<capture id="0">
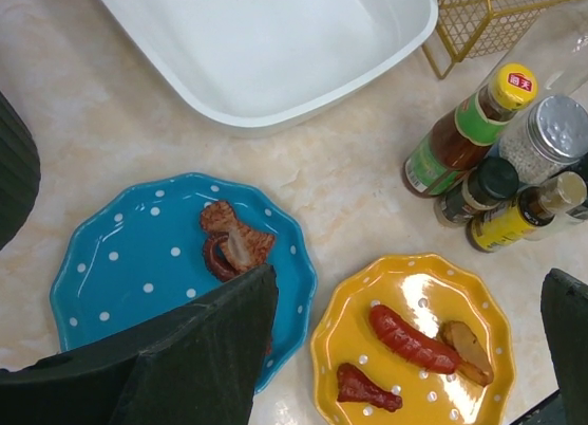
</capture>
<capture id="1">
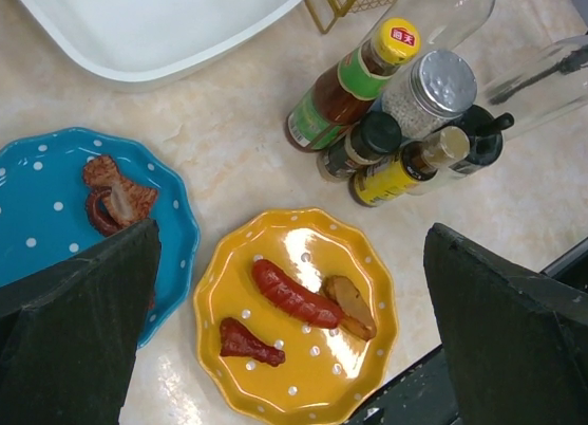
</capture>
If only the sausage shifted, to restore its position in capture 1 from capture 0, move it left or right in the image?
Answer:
left
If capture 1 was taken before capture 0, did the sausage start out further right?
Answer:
no
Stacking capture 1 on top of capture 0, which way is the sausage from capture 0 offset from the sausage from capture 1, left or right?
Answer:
right
